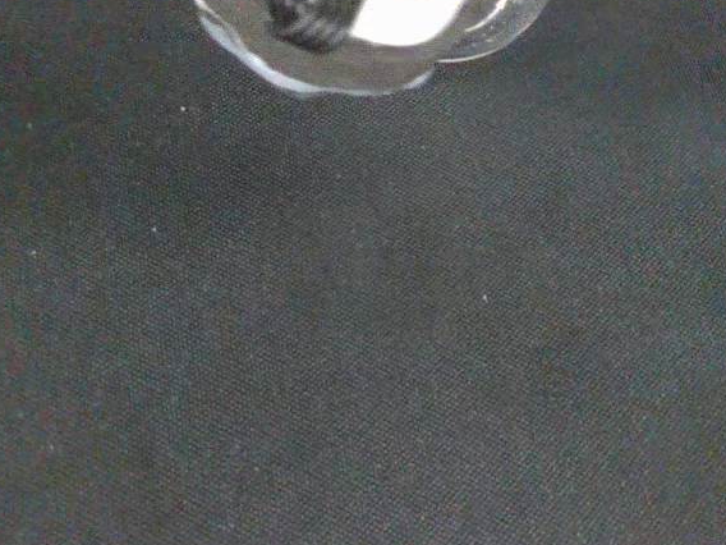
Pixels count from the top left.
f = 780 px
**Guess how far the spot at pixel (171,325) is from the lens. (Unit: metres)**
Roughly 0.140 m.

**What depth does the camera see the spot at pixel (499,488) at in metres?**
I'd estimate 0.134 m.

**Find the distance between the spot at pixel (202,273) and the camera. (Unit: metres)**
That's 0.143 m.

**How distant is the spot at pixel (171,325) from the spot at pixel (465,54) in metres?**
My estimate is 0.080 m.

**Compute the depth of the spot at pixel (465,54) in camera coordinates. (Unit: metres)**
About 0.159 m.

